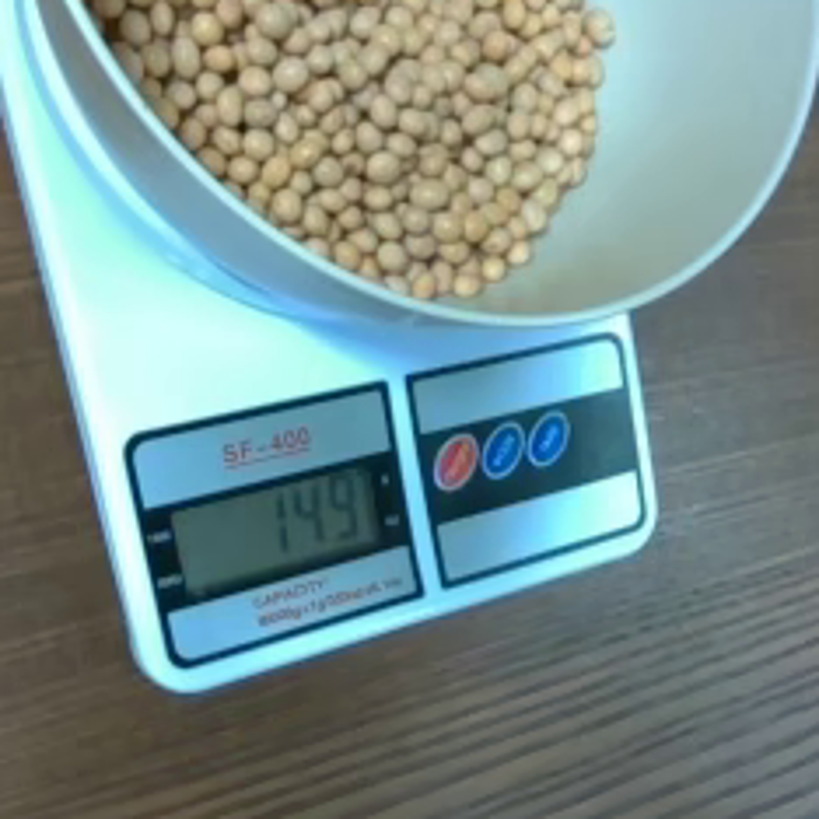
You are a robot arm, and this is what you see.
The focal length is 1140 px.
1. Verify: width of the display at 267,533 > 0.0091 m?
Yes.
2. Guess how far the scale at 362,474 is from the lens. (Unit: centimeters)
It's 27.9 cm away.
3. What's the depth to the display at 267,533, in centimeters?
Somewhere near 27.0 cm.
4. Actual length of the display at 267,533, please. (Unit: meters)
0.050 m, roughly.
